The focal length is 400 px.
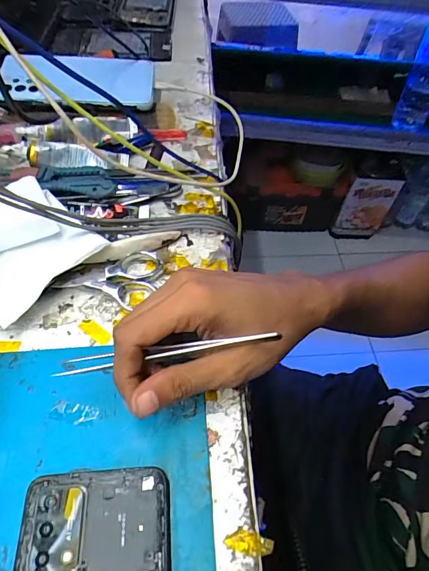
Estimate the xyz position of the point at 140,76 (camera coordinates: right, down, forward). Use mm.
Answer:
(-83, -234, 446)

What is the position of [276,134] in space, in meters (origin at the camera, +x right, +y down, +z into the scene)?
(0.168, -0.411, 1.086)

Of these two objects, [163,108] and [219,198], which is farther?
[163,108]

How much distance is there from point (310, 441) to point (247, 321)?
0.328 meters

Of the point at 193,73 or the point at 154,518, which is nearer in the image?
the point at 154,518

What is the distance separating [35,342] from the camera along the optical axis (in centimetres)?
26.6

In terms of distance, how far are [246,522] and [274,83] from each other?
1.249 meters

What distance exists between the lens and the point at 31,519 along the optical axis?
0.198 m

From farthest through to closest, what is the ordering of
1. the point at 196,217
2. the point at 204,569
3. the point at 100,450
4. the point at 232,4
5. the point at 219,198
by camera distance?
the point at 232,4, the point at 219,198, the point at 196,217, the point at 100,450, the point at 204,569

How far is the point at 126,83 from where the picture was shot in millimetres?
451

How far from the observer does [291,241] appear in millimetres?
1476

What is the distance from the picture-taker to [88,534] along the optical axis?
0.196 m

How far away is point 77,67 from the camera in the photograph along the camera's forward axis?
0.437 metres

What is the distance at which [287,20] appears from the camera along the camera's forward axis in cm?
138.4

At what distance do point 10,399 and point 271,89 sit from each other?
1.228 m

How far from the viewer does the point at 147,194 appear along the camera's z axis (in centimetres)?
34.1

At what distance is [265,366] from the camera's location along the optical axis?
9.06 inches

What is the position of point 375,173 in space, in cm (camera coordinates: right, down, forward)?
(51.8, -35.9, 128.1)

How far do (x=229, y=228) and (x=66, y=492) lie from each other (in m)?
0.219

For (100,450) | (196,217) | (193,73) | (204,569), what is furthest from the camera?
(193,73)

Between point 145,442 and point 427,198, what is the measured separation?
150.1 centimetres

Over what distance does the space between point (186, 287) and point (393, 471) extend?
330mm

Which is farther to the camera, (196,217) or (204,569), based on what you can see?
(196,217)
